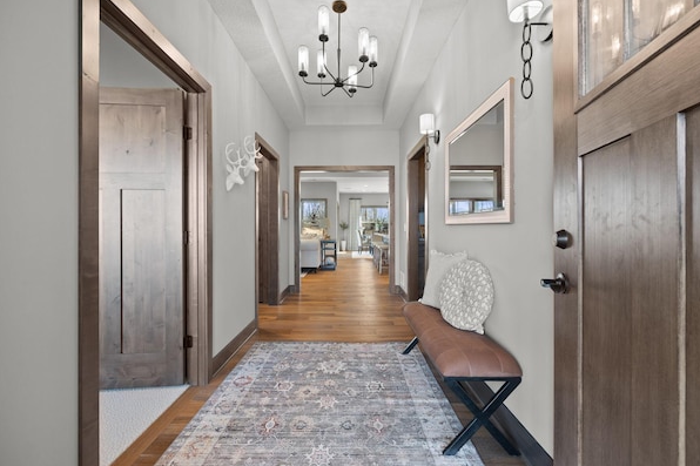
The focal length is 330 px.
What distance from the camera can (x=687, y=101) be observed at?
61 centimetres

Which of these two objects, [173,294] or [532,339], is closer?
[532,339]

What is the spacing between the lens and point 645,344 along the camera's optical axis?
0.73 metres

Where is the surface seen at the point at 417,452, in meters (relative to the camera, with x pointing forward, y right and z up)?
(1.63, 0.33, -1.07)

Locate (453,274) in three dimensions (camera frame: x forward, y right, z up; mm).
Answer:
(2220, 695, -273)

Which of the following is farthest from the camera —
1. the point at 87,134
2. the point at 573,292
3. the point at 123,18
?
the point at 123,18

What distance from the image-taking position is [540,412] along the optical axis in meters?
1.46

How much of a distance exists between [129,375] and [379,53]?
3.72 m

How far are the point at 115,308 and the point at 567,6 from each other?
286cm

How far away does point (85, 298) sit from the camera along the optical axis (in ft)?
3.94

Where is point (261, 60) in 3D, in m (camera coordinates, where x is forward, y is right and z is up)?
(3.07, -0.83, 1.62)

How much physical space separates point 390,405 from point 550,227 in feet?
4.57

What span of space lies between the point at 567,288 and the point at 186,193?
2.23 m

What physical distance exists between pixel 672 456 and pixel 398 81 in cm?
362

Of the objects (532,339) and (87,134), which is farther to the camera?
(532,339)

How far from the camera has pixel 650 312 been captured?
0.72m

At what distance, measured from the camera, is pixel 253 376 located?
2.43 meters

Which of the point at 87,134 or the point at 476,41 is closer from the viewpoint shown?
the point at 87,134

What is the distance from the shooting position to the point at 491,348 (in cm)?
170

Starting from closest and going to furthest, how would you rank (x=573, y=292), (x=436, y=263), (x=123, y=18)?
(x=573, y=292), (x=123, y=18), (x=436, y=263)

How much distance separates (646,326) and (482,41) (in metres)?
1.92

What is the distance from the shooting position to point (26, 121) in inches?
39.5

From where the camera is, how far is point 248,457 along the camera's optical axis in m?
1.59
